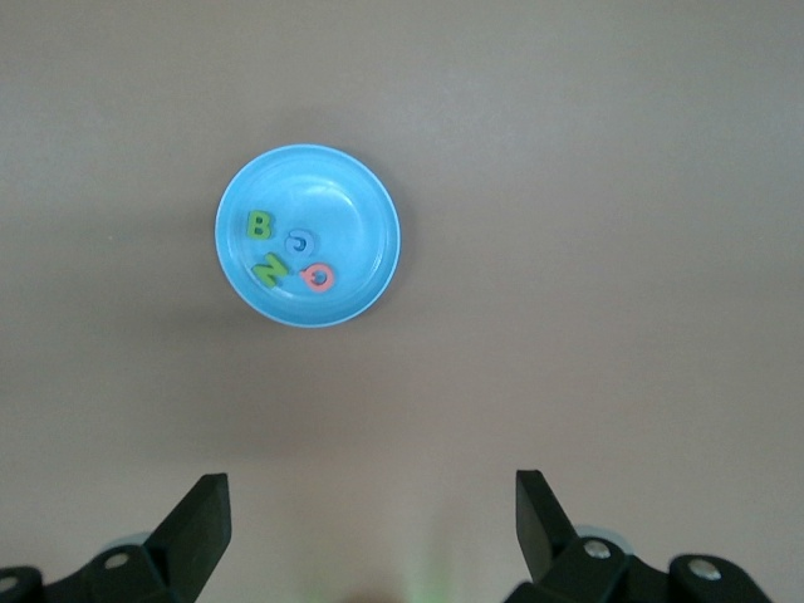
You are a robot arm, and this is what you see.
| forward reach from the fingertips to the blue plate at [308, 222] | 39cm |
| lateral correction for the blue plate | Left by 9cm |
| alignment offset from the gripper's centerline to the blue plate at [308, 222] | Left by 9cm, up by 10cm |
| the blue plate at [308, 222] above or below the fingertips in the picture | Above |
